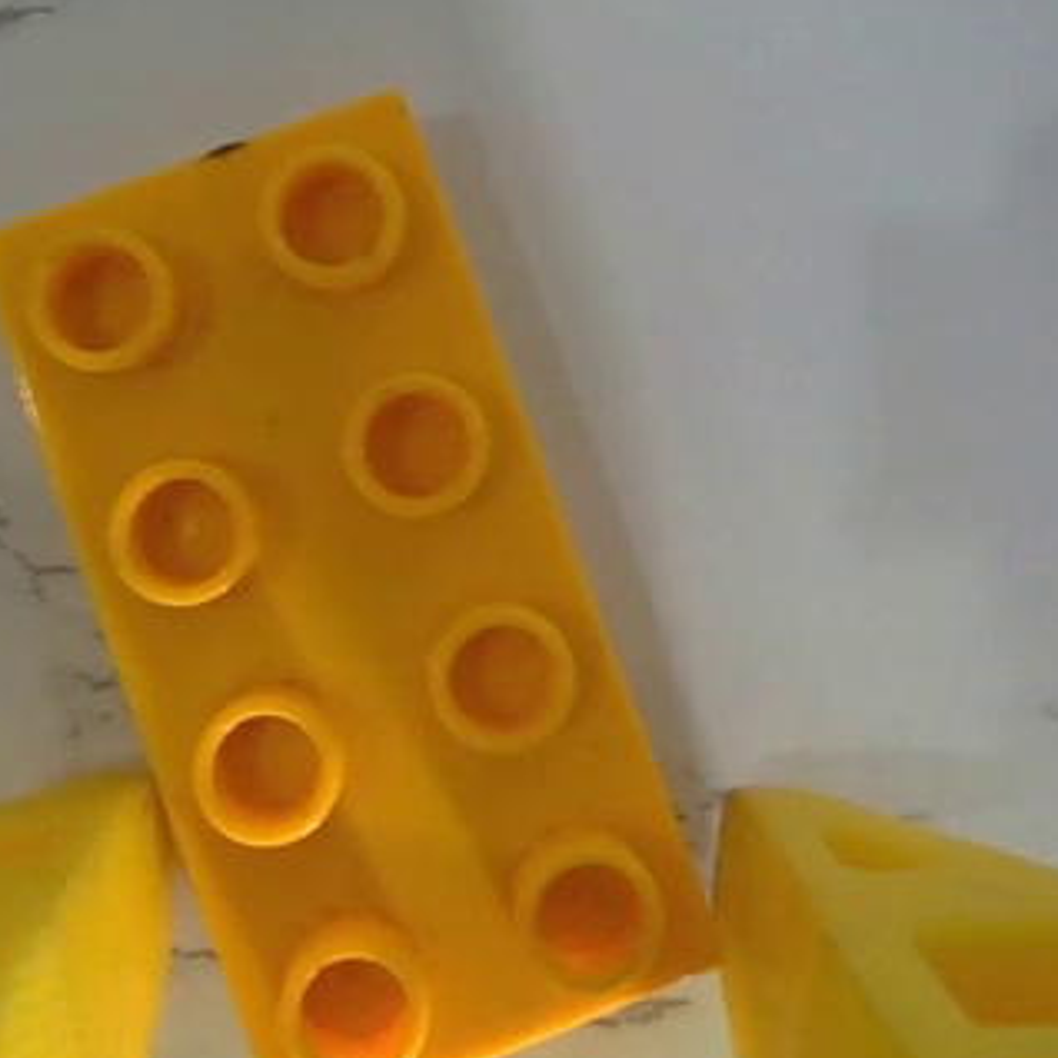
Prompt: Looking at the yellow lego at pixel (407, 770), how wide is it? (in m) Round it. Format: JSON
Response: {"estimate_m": 0.03}

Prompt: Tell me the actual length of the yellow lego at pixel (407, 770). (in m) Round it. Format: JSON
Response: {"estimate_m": 0.06}

